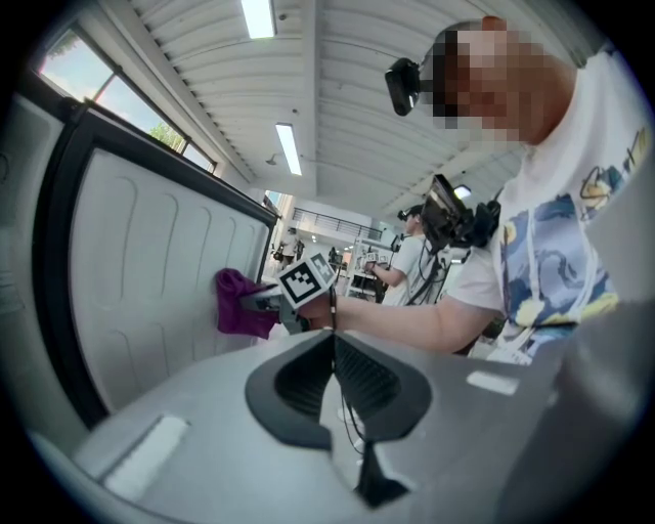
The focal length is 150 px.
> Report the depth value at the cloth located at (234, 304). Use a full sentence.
The z-distance from the camera to the cloth located at (234, 304) is 0.270 metres.
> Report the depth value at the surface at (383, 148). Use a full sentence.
The z-distance from the camera to the surface at (383, 148) is 1.822 metres.
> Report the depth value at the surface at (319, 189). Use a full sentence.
The z-distance from the camera to the surface at (319, 189) is 3.674 metres.
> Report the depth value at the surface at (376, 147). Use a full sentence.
The z-distance from the camera to the surface at (376, 147) is 1.840 metres.
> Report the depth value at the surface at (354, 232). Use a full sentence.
The z-distance from the camera to the surface at (354, 232) is 4.339 metres.
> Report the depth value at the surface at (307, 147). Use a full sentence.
The z-distance from the camera to the surface at (307, 147) is 2.098 metres.
